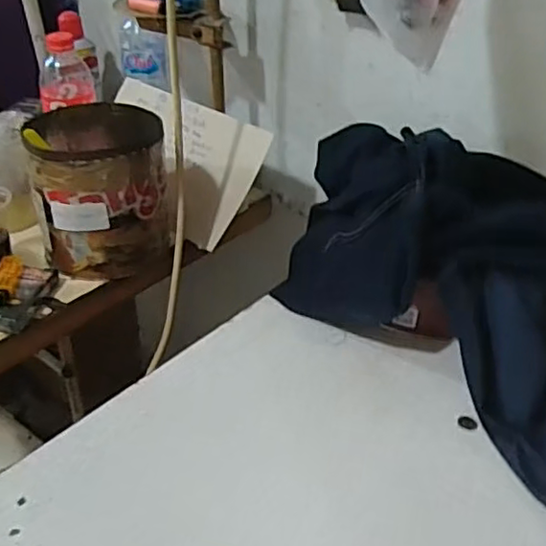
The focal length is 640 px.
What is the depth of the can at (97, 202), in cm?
75.8
